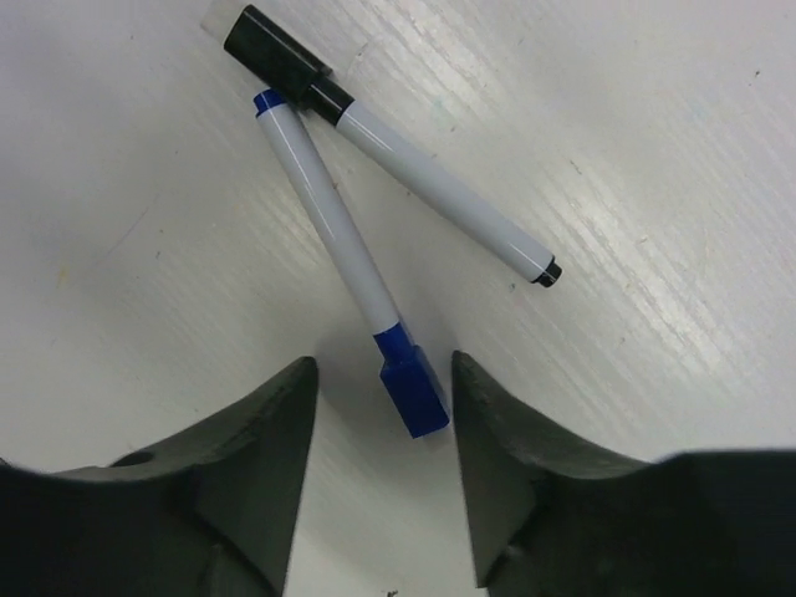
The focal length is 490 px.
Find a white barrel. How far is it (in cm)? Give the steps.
Location: (418, 173)
Endpoints: (343, 113), (553, 278)
Size in the image = √((553 − 343)² + (278 − 113)²) = 267 px
True size ≈ 7.0 cm
Depth = focal length × true size ÷ size in the image = 490 × 7.0 ÷ 267 = 12.8 cm
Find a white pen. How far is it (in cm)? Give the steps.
Location: (411, 382)
Endpoints: (259, 95), (436, 429)
Size in the image = √((436 − 259)² + (429 − 95)²) = 378 px
True size ≈ 10.7 cm
Depth = focal length × true size ÷ size in the image = 490 × 10.7 ÷ 378 = 13.9 cm
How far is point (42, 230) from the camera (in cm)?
15.4
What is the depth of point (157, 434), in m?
0.172
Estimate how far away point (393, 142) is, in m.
0.130
